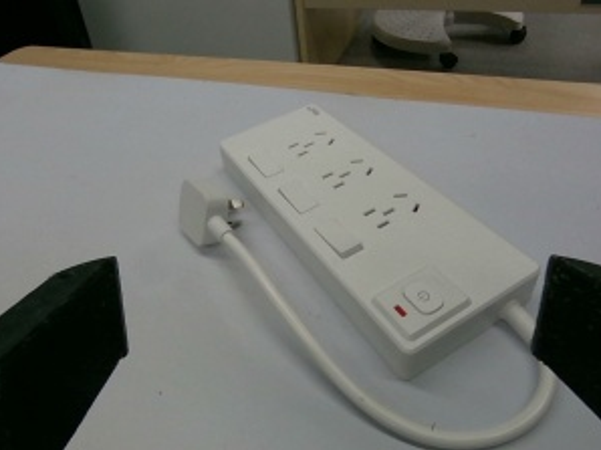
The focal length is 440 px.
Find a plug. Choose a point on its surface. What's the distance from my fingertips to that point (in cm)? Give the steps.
Where the fingertips would meet: pixel (322, 267), depth ≈ 11.2 cm
Plug: pixel (206, 204), depth ≈ 26.2 cm
Ahead = object depth − fingertip depth = 26.2 − 11.2 = 15.0 cm
Right of the fingertips ≈ -5.7 cm
Down from the fingertips ≈ -2.9 cm
Straight-line distance = √(ahead² + right² + down²) = √(15.0² + (-5.7)² + (-2.9)²) = 16.3 cm
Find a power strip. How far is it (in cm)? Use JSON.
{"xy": [418, 269], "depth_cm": 22.2}
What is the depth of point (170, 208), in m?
0.319
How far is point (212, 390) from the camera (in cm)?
21.6
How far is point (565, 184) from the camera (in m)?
0.287
